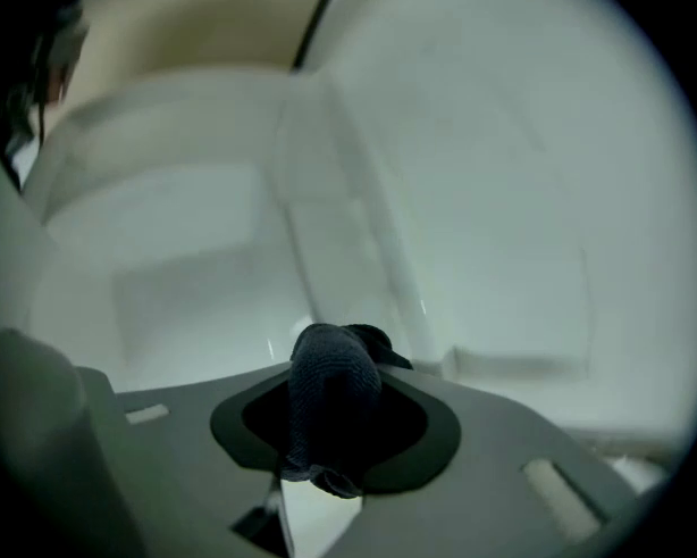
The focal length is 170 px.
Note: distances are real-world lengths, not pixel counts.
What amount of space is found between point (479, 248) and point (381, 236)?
103mm

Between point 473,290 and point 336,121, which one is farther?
point 336,121

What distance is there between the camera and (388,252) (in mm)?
193

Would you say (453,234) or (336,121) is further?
(336,121)

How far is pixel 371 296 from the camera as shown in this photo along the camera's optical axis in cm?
18.1

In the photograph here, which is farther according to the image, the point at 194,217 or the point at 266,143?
the point at 266,143

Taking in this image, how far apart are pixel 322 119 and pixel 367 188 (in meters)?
0.150

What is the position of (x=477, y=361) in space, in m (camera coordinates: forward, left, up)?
(0.144, -0.132, -0.084)

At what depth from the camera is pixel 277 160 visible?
17.6 centimetres

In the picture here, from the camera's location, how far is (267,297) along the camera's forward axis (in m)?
0.151

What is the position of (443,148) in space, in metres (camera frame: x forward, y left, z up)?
(0.123, -0.088, 0.118)

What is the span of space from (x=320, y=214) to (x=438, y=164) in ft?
0.425

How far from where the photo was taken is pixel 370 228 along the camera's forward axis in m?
0.196

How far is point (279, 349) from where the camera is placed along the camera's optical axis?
0.145m

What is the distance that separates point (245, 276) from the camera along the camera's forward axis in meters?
0.148

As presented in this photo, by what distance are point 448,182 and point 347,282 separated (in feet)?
0.445

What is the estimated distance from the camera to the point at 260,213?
0.162 meters

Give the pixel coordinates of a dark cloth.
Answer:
[332, 402]
